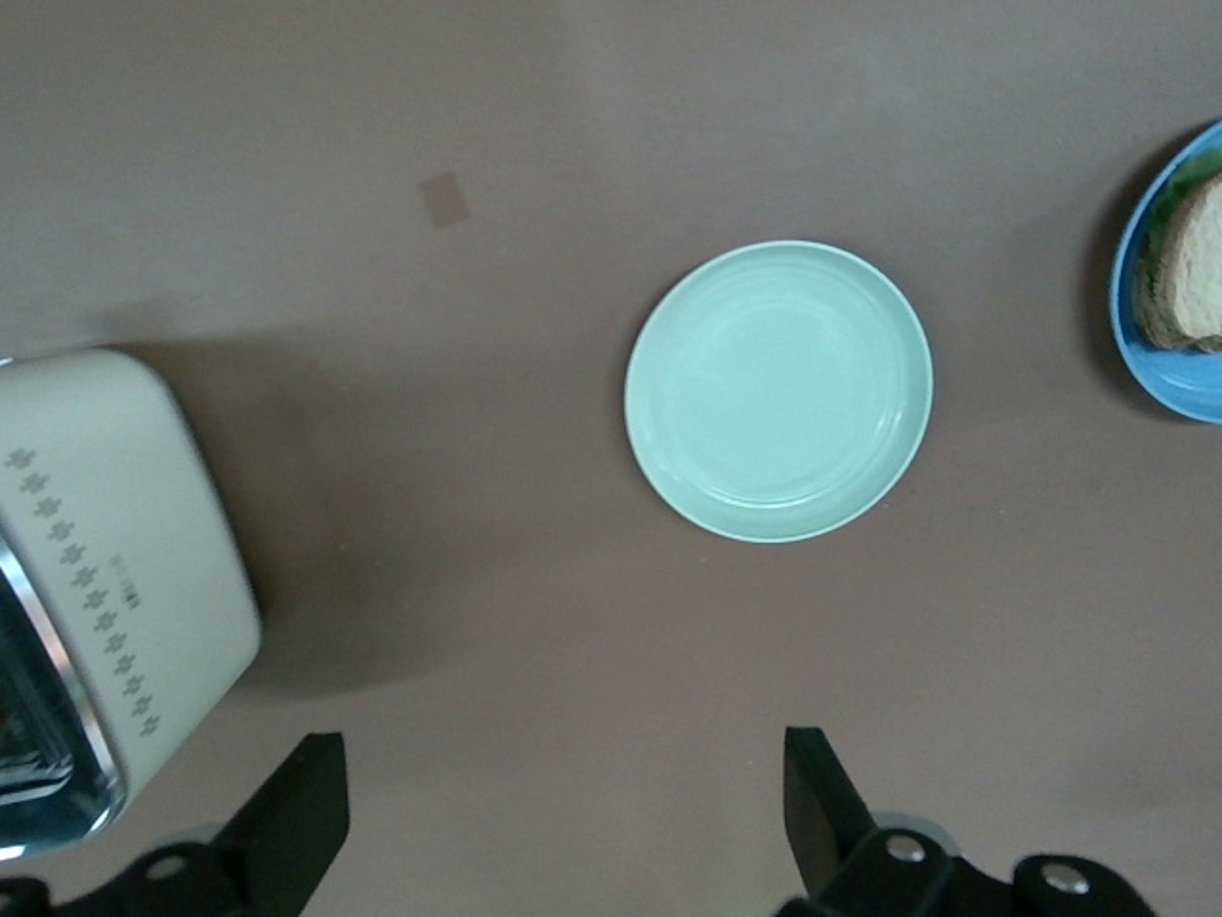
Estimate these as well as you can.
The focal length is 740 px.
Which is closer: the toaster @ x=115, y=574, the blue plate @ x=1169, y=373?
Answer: toaster
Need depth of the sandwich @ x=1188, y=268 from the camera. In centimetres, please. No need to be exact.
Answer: 43
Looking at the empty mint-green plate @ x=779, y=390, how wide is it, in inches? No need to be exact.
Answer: 8
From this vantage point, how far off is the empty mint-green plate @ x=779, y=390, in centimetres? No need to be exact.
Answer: 50
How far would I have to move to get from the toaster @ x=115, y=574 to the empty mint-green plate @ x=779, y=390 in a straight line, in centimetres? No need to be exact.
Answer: 41
